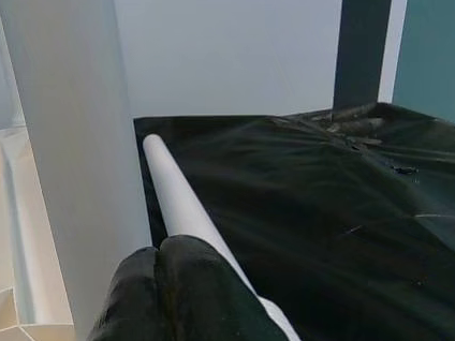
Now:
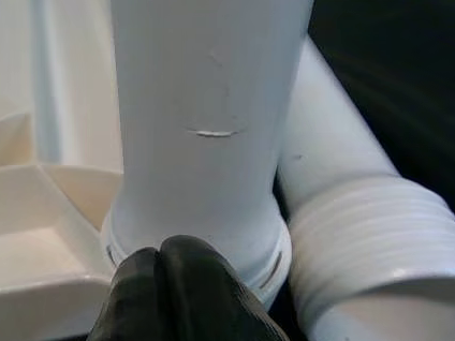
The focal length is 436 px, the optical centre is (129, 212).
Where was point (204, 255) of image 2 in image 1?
on the gripper
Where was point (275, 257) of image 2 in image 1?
out of view
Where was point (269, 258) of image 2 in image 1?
out of view
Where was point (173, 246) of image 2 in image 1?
on the gripper
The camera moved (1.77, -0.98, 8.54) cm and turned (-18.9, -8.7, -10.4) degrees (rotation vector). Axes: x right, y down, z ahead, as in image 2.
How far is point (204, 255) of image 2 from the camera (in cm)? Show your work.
Match in image 1: it moves with the camera, so can't triangulate
Estimated depth ≈ 7.8 cm
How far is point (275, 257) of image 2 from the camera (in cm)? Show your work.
Match in image 1: out of view, so can't triangulate
Estimated depth ≈ 11.4 cm
